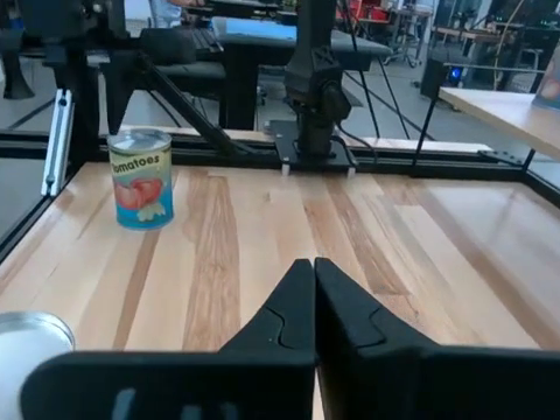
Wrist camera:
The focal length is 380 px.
Along its longest axis, the blue-labelled can seen at [140, 145] measures 4.5 inches.
To fit around the blue-labelled can seen at [140, 145], the fingers should spread 2.4 inches.
Seen from the camera, the blue-labelled can seen at [140, 145] lies at a depth of 16.0 inches.
